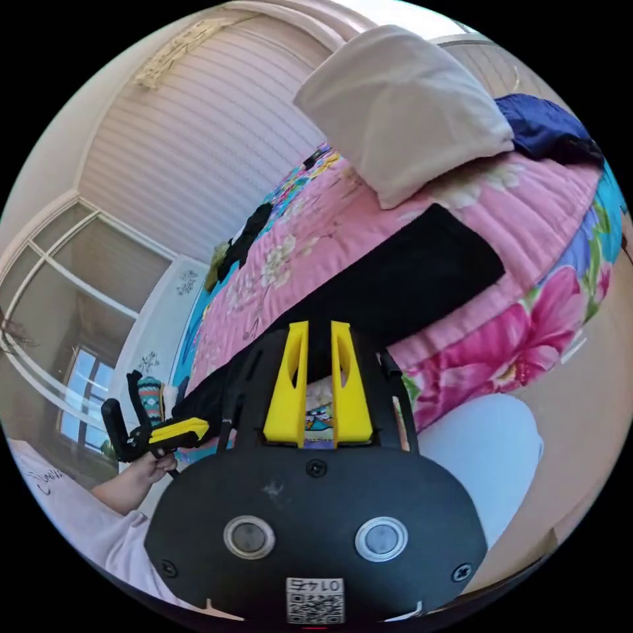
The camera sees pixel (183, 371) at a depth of 1.11 m.
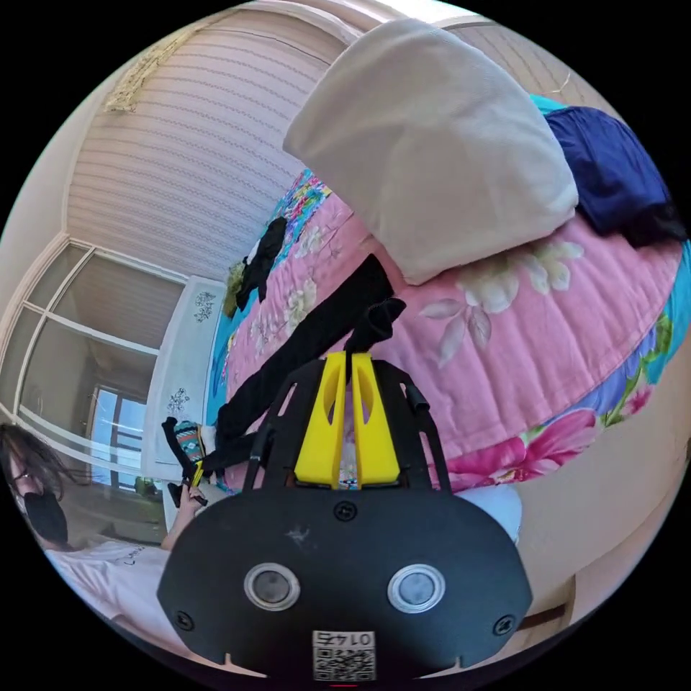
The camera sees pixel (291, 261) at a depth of 0.74 m.
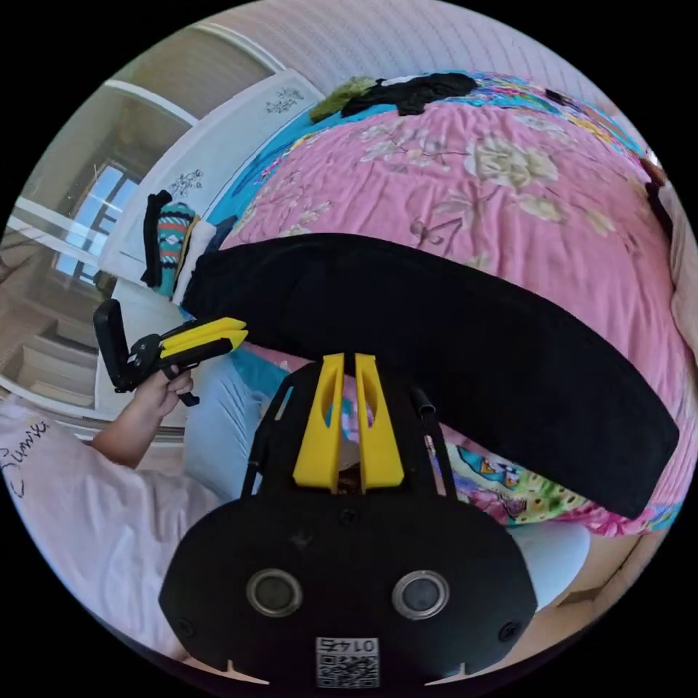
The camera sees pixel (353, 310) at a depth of 0.25 m.
